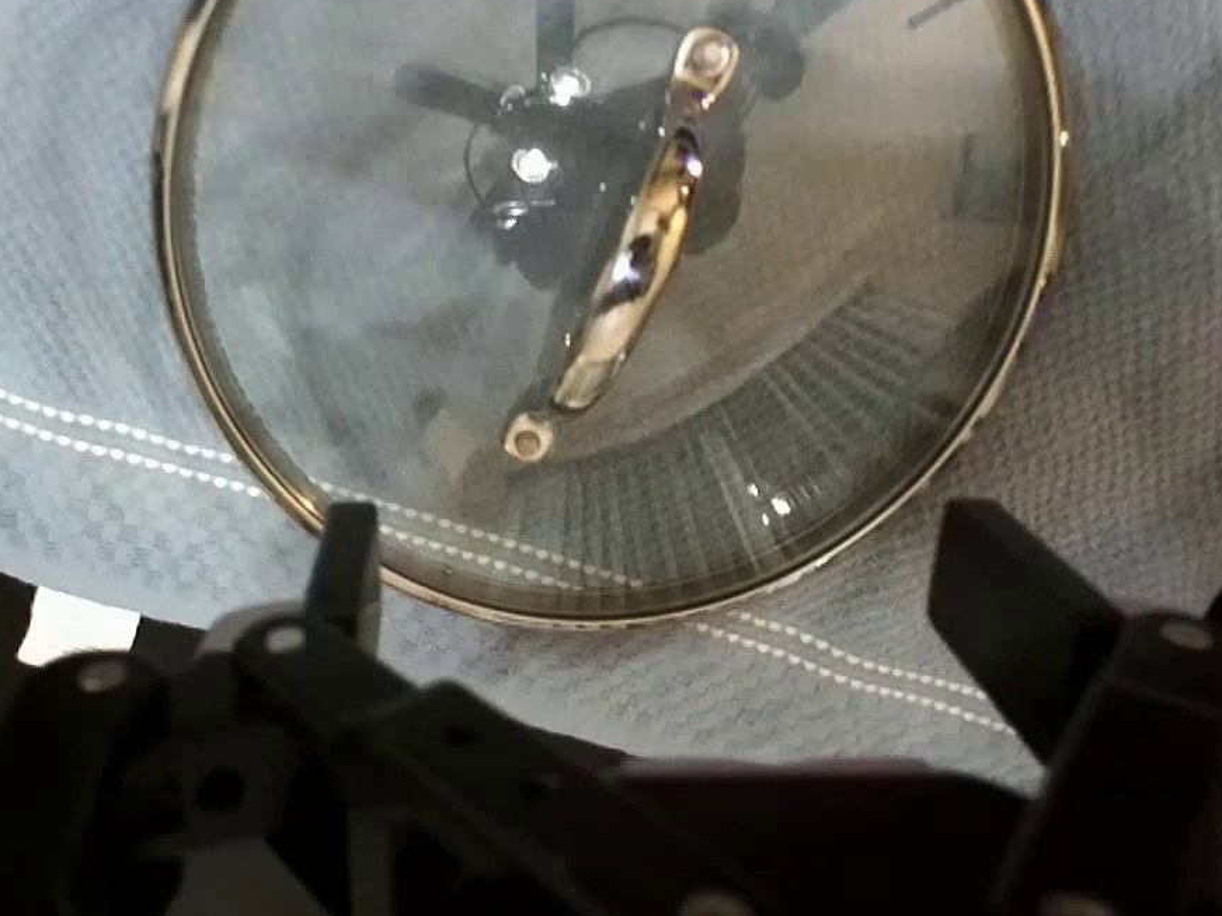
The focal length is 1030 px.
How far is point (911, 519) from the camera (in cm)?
32.4
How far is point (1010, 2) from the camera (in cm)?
27.0
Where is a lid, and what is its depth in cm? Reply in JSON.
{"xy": [627, 333], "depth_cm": 23.5}
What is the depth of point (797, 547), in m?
0.324
